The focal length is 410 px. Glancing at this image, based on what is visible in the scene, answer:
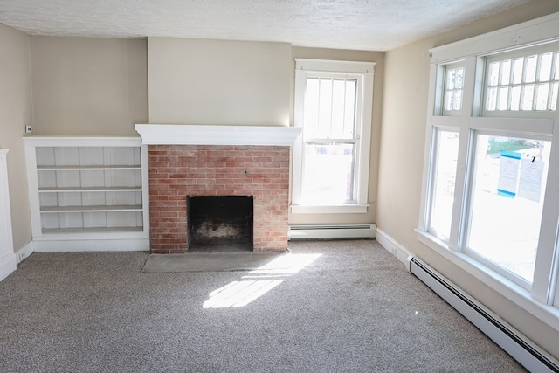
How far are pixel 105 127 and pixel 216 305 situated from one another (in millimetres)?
2886

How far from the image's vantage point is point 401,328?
11.1ft

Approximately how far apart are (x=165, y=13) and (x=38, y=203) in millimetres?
2938

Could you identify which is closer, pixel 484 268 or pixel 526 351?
pixel 526 351

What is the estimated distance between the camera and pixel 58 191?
5000mm

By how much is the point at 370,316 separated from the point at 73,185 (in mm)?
3979

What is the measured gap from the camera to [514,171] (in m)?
3.21

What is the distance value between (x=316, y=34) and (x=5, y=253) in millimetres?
4046

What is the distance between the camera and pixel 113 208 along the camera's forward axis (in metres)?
5.17

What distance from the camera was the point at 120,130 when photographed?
5238 millimetres

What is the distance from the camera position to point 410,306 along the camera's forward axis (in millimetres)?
3787

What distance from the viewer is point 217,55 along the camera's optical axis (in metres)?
4.91

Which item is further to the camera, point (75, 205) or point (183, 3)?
point (75, 205)

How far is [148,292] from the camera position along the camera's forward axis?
3.99 metres

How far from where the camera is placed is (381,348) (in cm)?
309

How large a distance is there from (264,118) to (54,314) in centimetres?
305

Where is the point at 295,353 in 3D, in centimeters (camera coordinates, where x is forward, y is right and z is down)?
(301, 12, 124)

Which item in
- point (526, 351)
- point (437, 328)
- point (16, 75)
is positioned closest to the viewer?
point (526, 351)

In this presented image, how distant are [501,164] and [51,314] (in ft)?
13.1

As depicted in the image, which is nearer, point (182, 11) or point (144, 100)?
point (182, 11)

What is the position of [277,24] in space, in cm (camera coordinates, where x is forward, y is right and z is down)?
(395, -2, -158)

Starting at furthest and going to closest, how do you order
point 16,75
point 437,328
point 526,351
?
point 16,75 > point 437,328 > point 526,351

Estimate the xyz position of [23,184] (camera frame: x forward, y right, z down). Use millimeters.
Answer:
(4781, -3018, -21)
